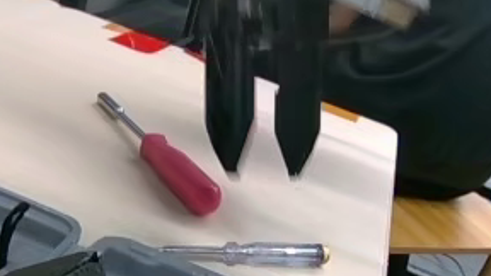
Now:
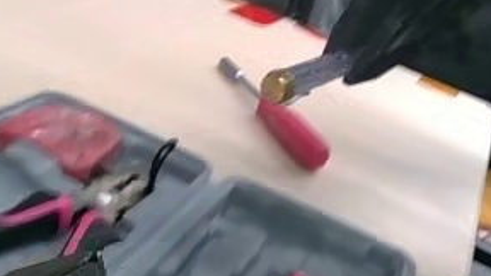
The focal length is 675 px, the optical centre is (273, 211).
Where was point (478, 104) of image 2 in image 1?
[378, 129]
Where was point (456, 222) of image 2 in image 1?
[364, 263]
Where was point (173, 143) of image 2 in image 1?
[24, 206]
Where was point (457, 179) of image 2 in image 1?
[363, 214]
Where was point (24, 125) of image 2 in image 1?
out of view
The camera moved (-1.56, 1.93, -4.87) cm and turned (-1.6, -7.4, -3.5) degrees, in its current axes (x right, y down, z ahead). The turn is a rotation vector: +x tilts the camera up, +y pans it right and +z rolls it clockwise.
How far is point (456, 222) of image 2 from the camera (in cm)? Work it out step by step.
Match in image 1: (364, 263)
Lens distortion: small
Corrected for the turn = (364, 263) rotated by (1.6, 7.4, 3.5) degrees = (452, 253)
Parallax in y = 253 - 222 = 31 px
Pixels from centre = 253 - 211 = 42 px
Depth = (focal length * move down - pixels from centre * move ahead) / parallax = (675 * 1.93 - 42 * (-4.87)) / 31 = (1302.75 - (-204.54)) / 31 = 1507.29 / 31 = 48.6 cm
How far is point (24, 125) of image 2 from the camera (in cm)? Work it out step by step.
Match in image 1: out of view, so can't triangulate
Depth: about 36.6 cm
